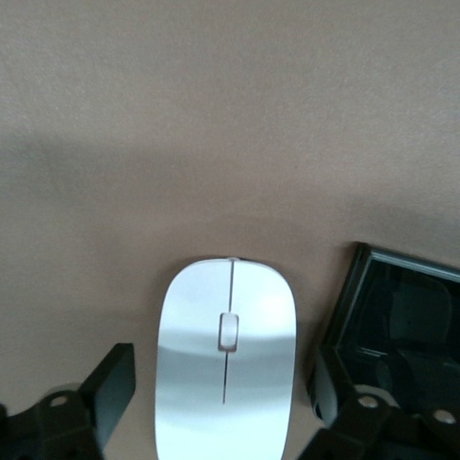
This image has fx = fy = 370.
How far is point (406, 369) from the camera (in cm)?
16.3
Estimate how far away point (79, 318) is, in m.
0.162
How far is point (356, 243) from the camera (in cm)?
16.0
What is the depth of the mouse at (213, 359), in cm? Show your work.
True span: about 5.4 cm
Edge pixels: (158, 357), (294, 363)
Span in pixels = sqrt((294 - 158)^2 + (363 - 357)^2) = 136 px
Depth = focal length * true span / span in pixels = 370 * 5.4 / 136 = 14.7 cm
